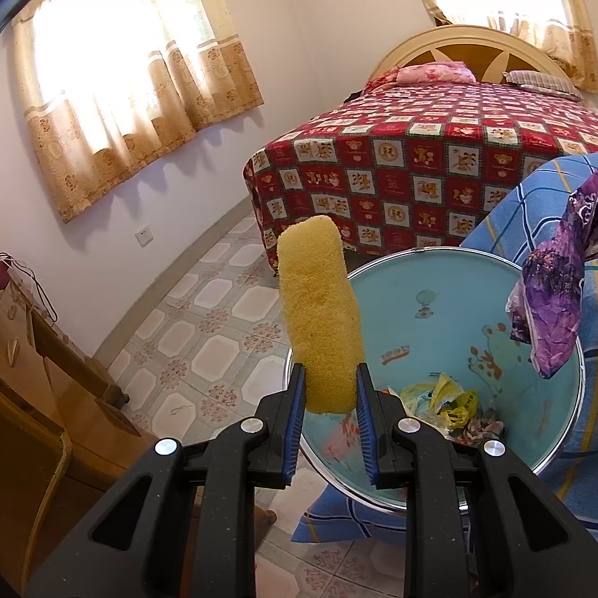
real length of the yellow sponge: 3 in
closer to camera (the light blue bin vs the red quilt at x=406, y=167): the light blue bin
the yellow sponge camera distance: 5 in
